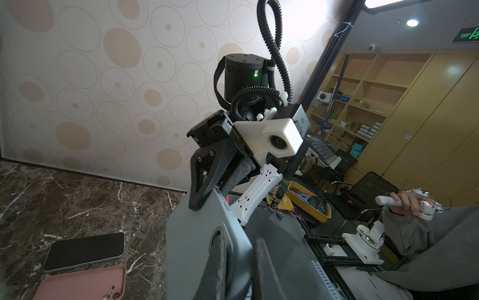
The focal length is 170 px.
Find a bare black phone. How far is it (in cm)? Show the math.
Location: (84, 250)
Endpoints: (80, 237), (86, 264)
Apparent span = √((86 - 80)² + (264 - 237)²) = 28 px
Physical span ≈ 6.9 cm
Depth = focal length · physical span / apparent span = 170 · 6.9 / 28 = 41.9 cm
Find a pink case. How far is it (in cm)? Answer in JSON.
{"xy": [83, 284], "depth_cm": 36.8}
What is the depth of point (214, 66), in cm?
62.2
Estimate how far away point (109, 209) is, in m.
0.536
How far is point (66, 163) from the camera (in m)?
0.646
